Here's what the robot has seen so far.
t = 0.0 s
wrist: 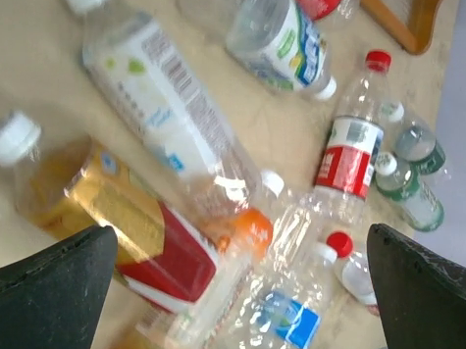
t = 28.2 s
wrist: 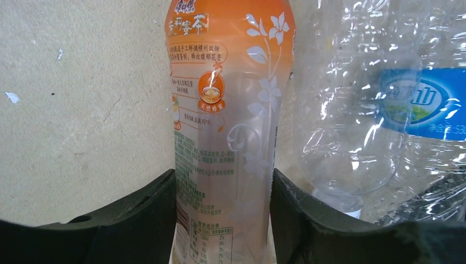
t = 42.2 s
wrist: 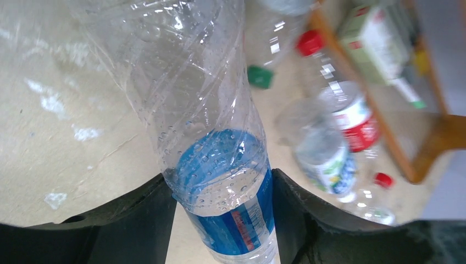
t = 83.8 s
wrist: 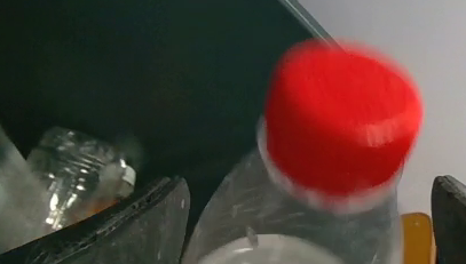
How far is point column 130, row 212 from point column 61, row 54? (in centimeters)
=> 26.6 centimetres
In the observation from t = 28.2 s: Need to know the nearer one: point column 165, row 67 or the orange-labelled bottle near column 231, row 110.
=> the orange-labelled bottle near column 231, row 110
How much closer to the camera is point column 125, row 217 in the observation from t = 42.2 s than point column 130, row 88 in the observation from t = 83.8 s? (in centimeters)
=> 30.5 centimetres
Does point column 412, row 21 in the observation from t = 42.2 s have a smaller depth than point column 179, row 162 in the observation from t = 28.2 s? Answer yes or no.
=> no
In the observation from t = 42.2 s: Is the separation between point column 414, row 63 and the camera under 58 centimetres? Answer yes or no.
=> yes
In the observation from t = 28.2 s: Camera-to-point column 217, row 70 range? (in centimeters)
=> 9.2 centimetres
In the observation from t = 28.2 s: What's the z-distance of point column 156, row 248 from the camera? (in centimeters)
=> 9.9 centimetres
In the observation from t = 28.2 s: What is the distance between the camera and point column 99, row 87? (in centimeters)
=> 14.3 centimetres
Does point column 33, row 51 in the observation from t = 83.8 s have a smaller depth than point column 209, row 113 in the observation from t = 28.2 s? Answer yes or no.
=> no
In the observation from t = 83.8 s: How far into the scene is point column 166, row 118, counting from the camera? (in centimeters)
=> 40.7 centimetres
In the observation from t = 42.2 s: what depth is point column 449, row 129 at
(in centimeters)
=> 53.7 centimetres
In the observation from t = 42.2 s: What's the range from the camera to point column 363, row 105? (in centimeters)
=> 31.9 centimetres
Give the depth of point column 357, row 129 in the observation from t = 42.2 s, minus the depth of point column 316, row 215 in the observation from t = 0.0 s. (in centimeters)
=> -18.9 centimetres
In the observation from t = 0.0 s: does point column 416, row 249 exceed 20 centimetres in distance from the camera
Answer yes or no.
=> no
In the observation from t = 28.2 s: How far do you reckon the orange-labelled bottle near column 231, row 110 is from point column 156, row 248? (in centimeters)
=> 6.6 centimetres
